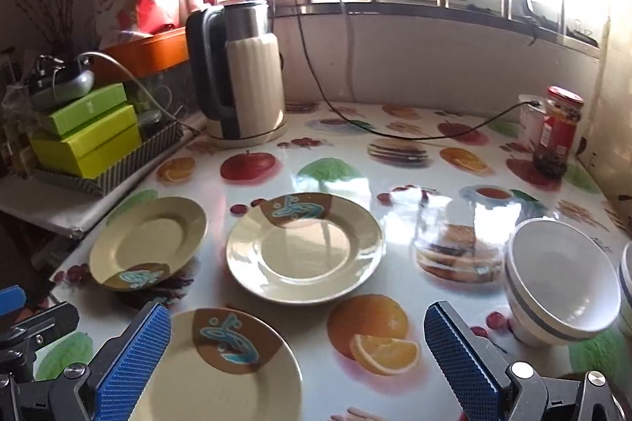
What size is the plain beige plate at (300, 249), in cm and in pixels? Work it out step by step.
Physical size: about 14.6 cm
Edge pixels: (226, 248), (384, 248)
Size in the image = 384 - 226 = 158 px
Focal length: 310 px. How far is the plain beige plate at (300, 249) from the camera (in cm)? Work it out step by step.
Depth = focal length * physical size / size in the image = 310 * 14.6 / 158 = 28.6 cm
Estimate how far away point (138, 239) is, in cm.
32.6
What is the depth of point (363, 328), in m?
0.228
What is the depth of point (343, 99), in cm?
64.1
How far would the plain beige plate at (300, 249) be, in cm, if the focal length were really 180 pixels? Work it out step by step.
Depth = focal length * physical size / size in the image = 180 * 14.6 / 158 = 16.6 cm
